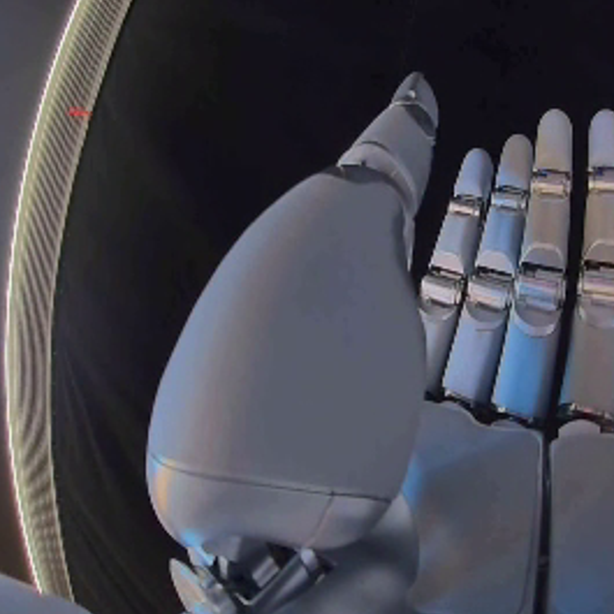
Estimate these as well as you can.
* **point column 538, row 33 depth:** 380 mm
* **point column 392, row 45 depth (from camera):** 521 mm
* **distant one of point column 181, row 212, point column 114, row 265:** Point column 114, row 265
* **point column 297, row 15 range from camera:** 627 mm
